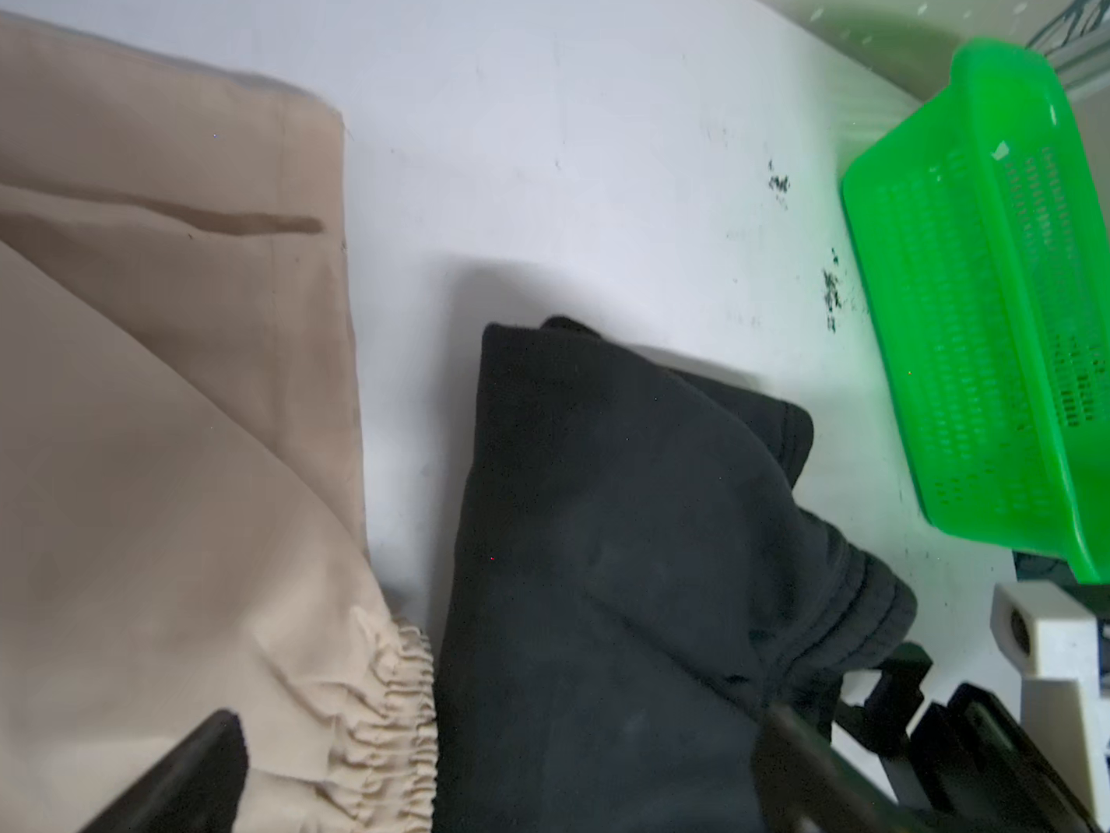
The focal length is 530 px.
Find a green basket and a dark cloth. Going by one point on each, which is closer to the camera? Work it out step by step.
Green basket: at (970, 198), depth ≈ 35.2 cm
Dark cloth: at (658, 599), depth ≈ 19.5 cm
Comparison: 19.5 < 35.2
Answer: dark cloth
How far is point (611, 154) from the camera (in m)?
0.297
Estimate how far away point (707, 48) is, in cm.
36.1
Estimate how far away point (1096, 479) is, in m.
0.469
